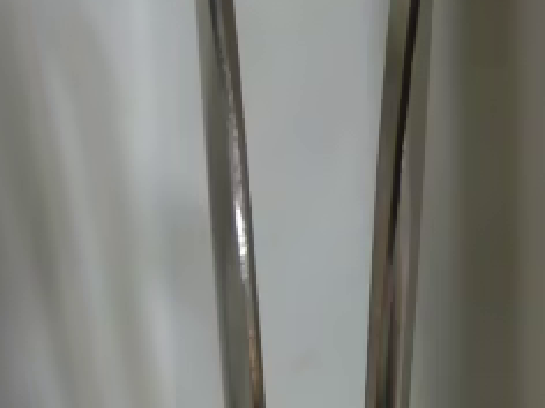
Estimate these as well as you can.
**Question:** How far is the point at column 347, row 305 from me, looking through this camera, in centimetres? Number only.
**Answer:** 15.4

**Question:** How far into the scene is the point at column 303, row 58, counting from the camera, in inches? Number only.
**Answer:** 6.0

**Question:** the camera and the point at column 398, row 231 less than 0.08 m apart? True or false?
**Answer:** false

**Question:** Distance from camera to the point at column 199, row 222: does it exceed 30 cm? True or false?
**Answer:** false

